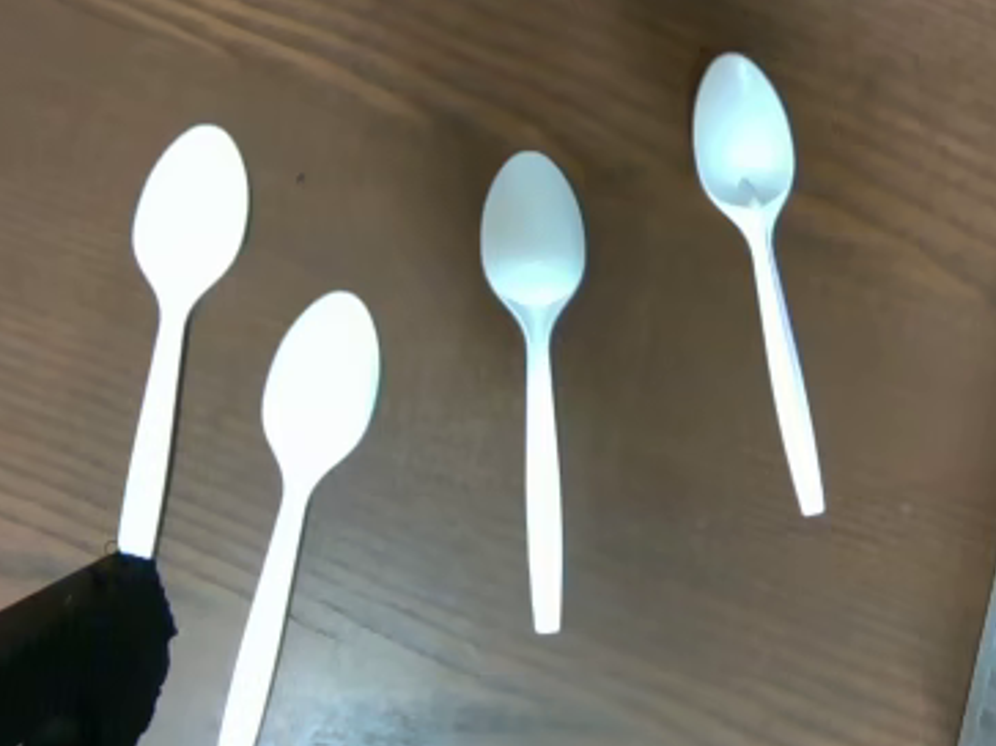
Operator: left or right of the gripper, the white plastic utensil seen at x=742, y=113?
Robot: That's right.
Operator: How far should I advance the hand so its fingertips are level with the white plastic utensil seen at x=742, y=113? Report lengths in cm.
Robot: It's 25.3 cm.
